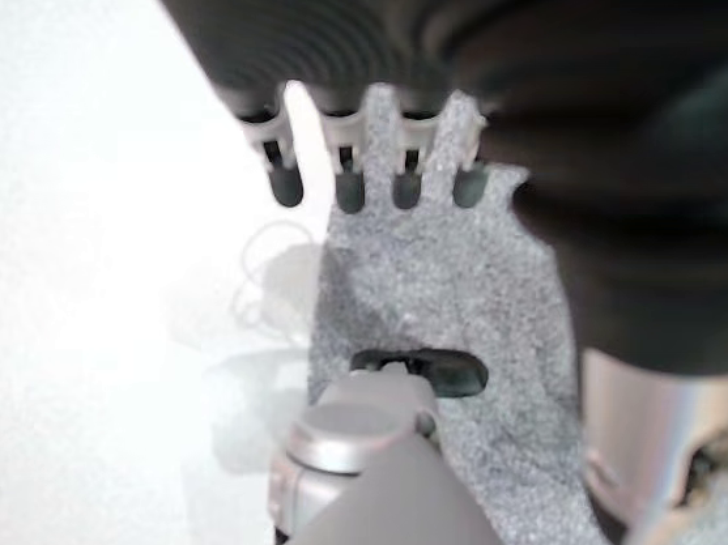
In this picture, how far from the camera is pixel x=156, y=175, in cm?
62.3
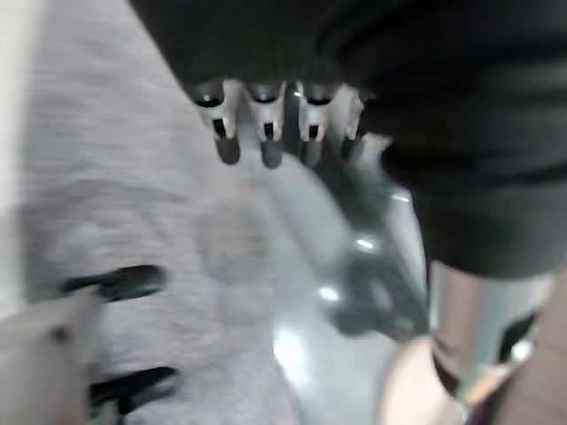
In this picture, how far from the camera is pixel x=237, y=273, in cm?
72.9
